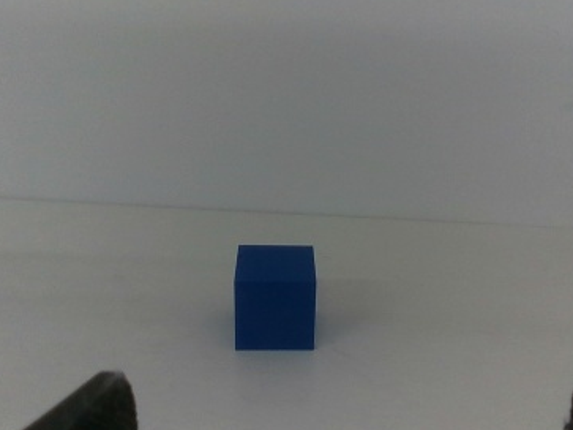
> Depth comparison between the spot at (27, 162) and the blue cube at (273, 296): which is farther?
The spot at (27, 162)
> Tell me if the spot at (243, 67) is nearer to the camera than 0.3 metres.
No
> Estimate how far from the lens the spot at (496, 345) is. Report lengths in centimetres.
Around 46.7 centimetres
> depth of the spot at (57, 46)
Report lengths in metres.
Around 0.630 metres
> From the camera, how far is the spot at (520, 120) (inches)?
Around 24.3 inches
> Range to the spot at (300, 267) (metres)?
Around 0.446 metres
